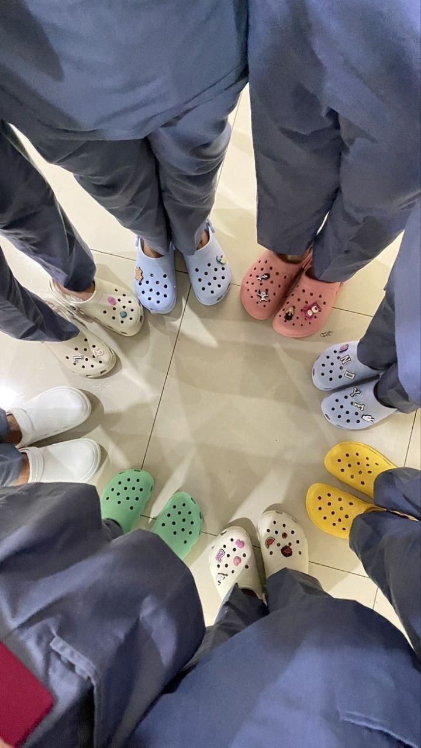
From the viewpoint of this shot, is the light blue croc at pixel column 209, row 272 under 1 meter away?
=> no
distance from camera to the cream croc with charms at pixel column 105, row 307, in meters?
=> roughly 1.454 meters
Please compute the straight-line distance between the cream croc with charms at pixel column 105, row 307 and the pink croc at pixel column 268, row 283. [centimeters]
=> roughly 42.8 centimeters
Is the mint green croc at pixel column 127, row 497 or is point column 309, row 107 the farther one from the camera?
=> the mint green croc at pixel column 127, row 497
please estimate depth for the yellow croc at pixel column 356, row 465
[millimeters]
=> roughly 1419 millimeters
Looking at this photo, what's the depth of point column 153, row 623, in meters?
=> roughly 0.835 meters
